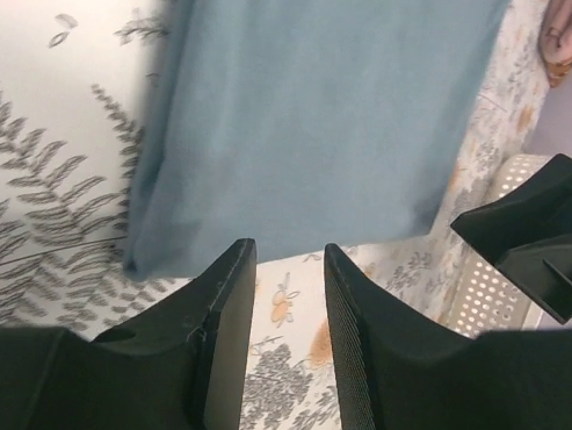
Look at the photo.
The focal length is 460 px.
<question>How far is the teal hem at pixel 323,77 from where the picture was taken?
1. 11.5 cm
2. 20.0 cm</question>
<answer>2</answer>
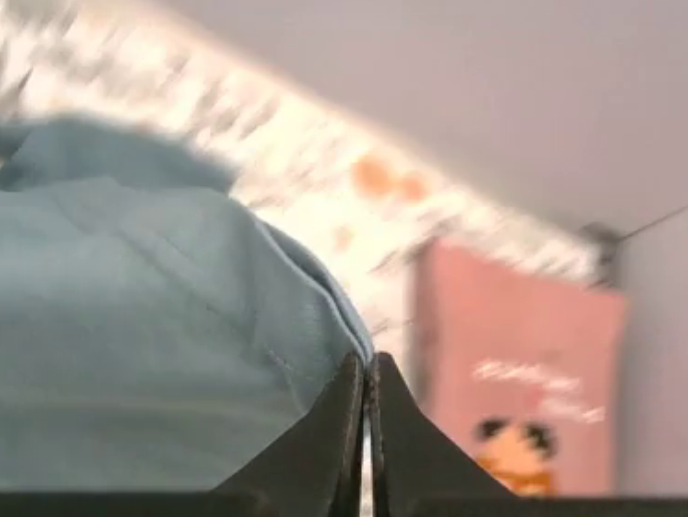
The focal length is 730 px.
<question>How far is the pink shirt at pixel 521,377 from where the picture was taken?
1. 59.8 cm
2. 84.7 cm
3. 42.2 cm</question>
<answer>1</answer>
